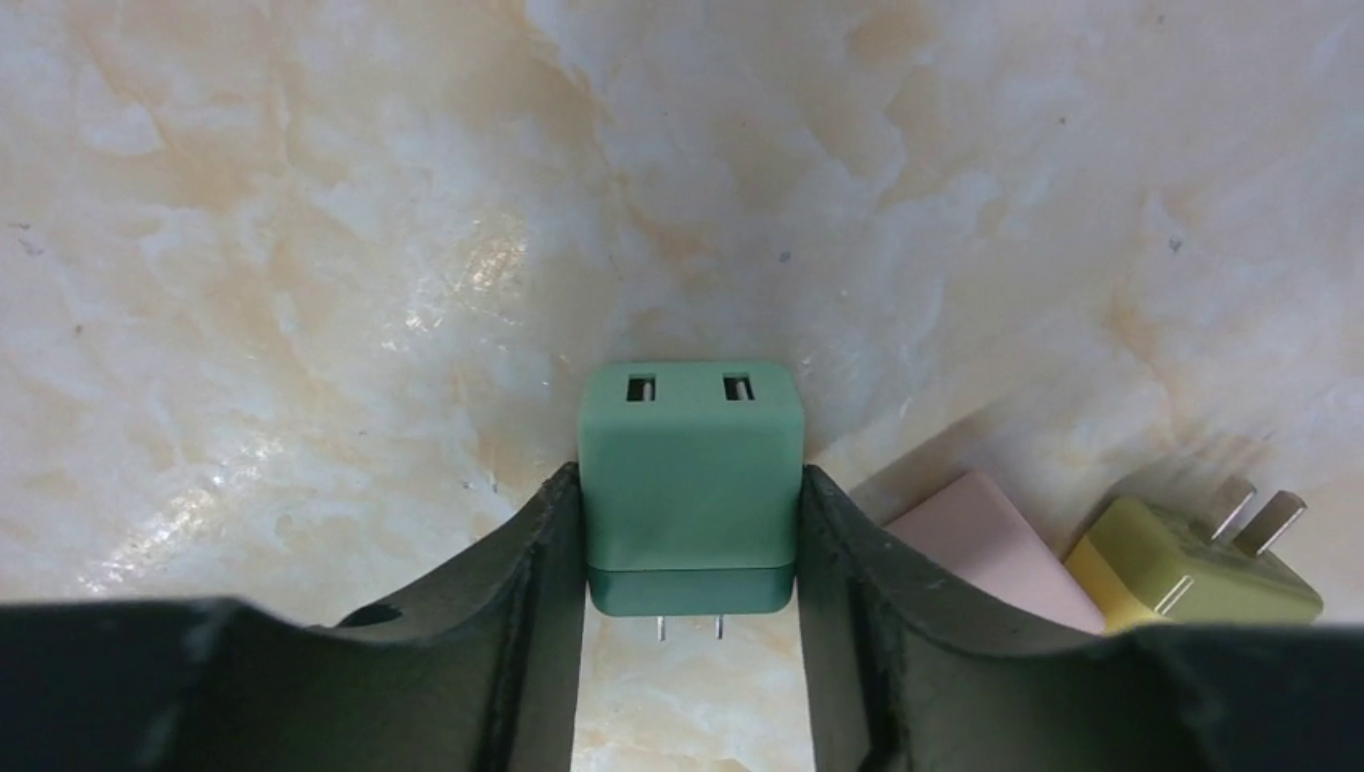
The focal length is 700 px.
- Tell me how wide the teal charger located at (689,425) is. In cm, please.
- 3.9 cm, roughly.
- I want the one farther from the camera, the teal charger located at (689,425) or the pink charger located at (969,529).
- The farther one is the pink charger.
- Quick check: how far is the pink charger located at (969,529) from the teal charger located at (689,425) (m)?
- Close to 0.066 m.
